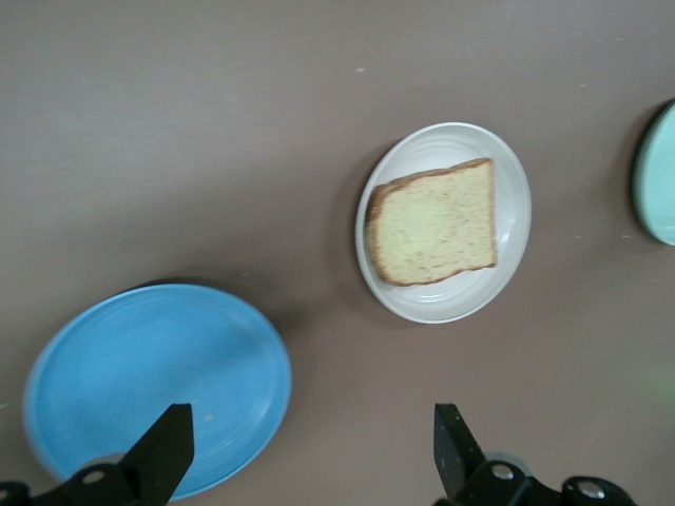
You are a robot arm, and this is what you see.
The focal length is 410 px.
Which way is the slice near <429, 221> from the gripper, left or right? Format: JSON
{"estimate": "right"}

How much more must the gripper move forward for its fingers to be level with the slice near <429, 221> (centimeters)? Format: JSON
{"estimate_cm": 23.8}

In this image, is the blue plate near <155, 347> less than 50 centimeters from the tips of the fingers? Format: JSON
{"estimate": true}

